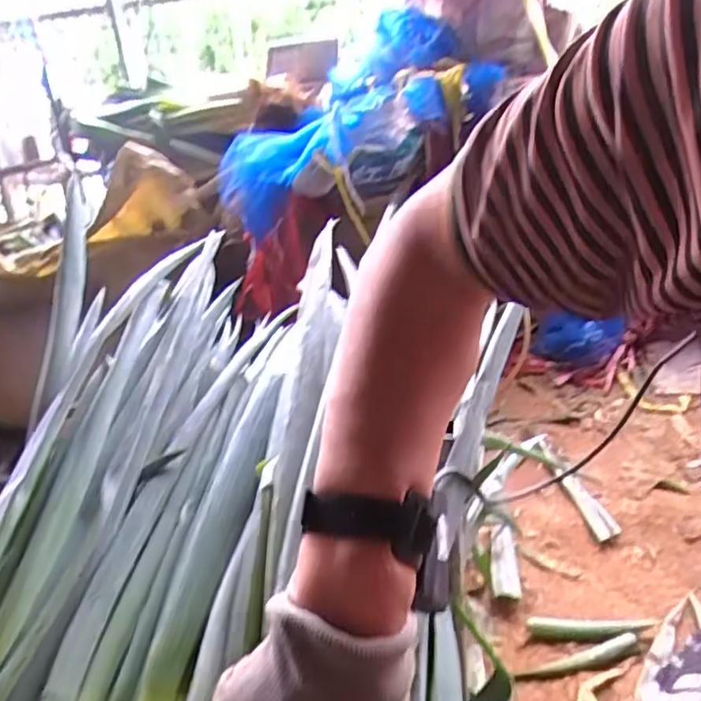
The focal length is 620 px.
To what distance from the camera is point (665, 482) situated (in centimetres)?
101.2

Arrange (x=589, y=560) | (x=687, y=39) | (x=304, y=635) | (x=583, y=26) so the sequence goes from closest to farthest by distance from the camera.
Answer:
(x=687, y=39) → (x=304, y=635) → (x=589, y=560) → (x=583, y=26)

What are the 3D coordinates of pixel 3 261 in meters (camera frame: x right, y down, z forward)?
(-0.662, -0.171, 1.176)

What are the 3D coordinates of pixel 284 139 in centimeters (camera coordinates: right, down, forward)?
(-13.6, -43.9, 126.5)

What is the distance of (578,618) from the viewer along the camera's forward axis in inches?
32.42

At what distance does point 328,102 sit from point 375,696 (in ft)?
4.715

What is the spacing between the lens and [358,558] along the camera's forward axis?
12.36 inches

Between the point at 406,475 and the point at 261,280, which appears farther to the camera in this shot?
the point at 261,280

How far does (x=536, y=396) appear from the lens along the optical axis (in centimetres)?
124.8

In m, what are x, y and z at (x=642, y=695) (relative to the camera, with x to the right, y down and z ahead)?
(0.340, 0.400, 0.726)

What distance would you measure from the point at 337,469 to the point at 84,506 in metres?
0.243

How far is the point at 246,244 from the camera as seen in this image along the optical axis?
1342mm

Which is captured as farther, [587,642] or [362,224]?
[362,224]

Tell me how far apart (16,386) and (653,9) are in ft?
4.051

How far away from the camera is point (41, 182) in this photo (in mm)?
1835

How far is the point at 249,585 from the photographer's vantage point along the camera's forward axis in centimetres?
40.0

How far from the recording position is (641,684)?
29.06 inches

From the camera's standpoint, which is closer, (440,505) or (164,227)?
(440,505)

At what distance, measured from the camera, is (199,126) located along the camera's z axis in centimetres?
144.4

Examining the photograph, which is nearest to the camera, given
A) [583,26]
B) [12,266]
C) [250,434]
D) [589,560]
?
[250,434]

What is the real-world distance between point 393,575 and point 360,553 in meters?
0.020

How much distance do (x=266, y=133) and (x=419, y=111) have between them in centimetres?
33.1

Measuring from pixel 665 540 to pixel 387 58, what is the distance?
3.805ft
